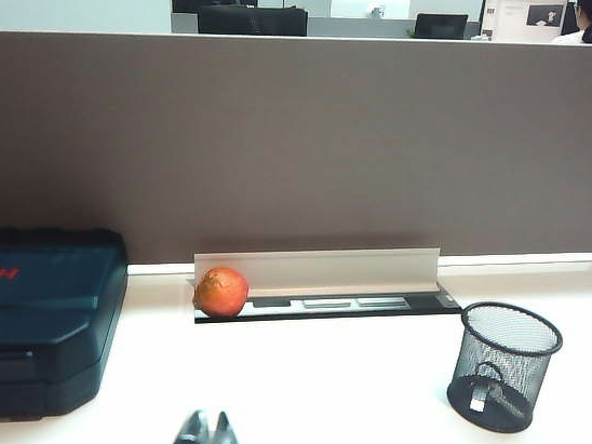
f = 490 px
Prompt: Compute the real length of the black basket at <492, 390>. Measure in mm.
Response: 126

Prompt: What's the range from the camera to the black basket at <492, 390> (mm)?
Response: 475

